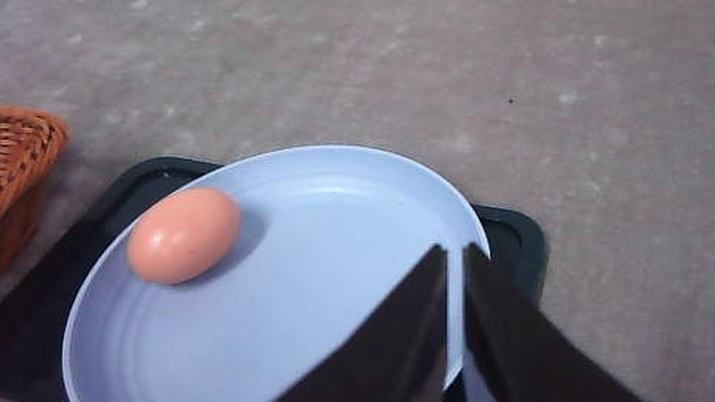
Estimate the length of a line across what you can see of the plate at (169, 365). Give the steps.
Physical span ≈ 19.9 cm
Edge pixels: (62, 345), (485, 236)
Span in pixels = √((485 - 62)² + (345 - 236)²) = 437 px
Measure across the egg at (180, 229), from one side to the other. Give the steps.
Physical span ≈ 4.3 cm
Edge pixels: (163, 200), (203, 270)
Span in pixels = √((203 - 163)² + (270 - 200)²) = 81 px
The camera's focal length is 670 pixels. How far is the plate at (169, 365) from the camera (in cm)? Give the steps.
Distance = focal length · physical span / span in pixels = 670 · 19.9 / 437 = 30.5 cm
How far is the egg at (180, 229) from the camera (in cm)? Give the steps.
Distance = focal length · physical span / span in pixels = 670 · 4.3 / 81 = 35.6 cm
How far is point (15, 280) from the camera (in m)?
0.37
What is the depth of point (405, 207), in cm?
38.5
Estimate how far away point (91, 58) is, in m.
0.56
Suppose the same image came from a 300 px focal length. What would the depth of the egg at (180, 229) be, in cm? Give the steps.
Distance = focal length · physical span / span in pixels = 300 · 4.3 / 81 = 15.9 cm
